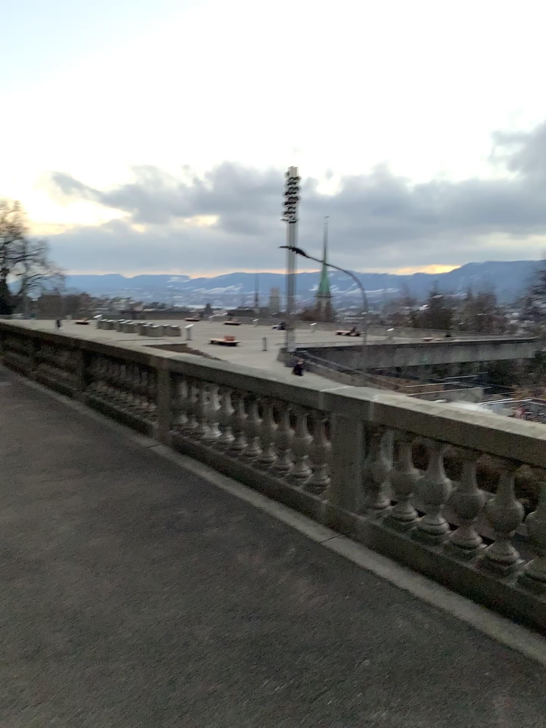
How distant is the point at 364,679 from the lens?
282cm

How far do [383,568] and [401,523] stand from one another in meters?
0.32

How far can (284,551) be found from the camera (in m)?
4.22

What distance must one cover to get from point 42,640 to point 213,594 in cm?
98

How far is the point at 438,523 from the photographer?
378 centimetres

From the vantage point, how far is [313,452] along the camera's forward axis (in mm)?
4848

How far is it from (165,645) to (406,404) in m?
2.06

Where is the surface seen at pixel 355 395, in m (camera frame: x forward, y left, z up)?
(4.30, -0.59, -0.28)

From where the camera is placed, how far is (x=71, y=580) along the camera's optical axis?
365cm

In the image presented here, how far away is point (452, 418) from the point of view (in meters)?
3.64

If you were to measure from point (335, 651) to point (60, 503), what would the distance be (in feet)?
9.06

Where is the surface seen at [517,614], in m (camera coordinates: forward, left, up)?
(3.33, -1.35, -1.42)

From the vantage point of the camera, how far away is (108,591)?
139 inches

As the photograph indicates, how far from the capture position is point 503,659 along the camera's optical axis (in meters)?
3.03

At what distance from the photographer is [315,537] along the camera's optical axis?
449cm

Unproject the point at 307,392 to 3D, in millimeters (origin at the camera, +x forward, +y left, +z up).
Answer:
(4766, -277, -287)
